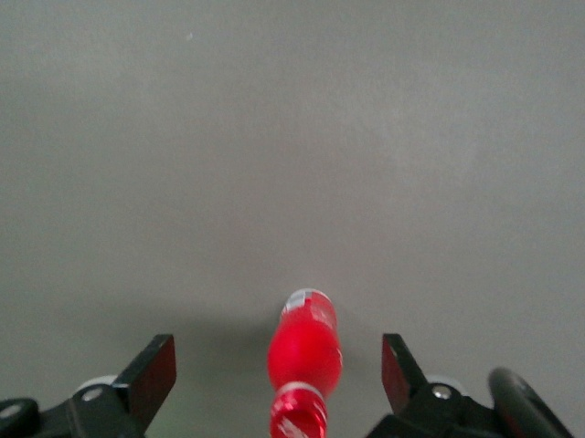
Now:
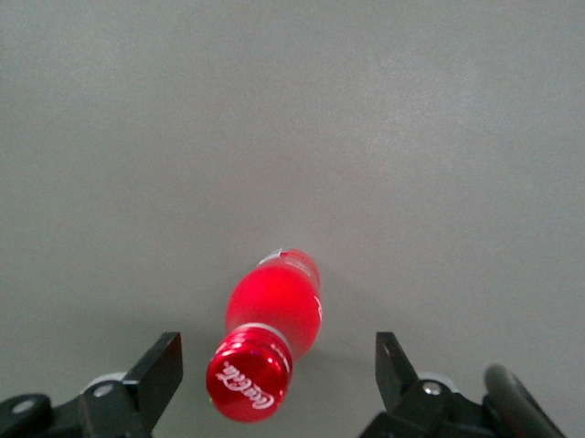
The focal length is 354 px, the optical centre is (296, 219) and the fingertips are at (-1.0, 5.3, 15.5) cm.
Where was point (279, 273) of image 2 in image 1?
[308, 330]
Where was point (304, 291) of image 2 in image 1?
[329, 344]
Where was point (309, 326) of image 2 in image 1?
[332, 374]
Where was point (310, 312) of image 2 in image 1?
[334, 361]
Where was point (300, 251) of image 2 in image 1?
[319, 294]
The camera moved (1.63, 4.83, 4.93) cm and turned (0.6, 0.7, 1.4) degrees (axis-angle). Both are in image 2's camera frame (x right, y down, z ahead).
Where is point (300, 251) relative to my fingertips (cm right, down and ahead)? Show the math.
In image 1: (319, 294)
Lens distortion: small
Without the rotation = (319, 294) rotated by (-0.6, -0.7, -1.4) degrees = (317, 297)
Disparity in y = 297 - 251 = 46 px
Pixels from centre = 297 - 219 = 78 px
Depth = (focal length * move down - pixels from centre * move ahead) / disparity = (354 * 4.83 - 78 * 4.93) / 46 = (1709.82 - 384.54) / 46 = 1325.28 / 46 = 28.8 cm
Right of the camera = (x - centre x) * depth / focal length = (300 - 296) * 28.8 / 354 = 0.3 cm
Down from the camera = (y - centre y) * depth / focal length = (251 - 219) * 28.8 / 354 = 2.6 cm
Offset = (right, down, depth) - fingertips = (0.3, 2.6, 28.8) - (-1.0, 5.3, 15.5) = (1.3, -2.7, 13.3) cm
Between the fingers? no
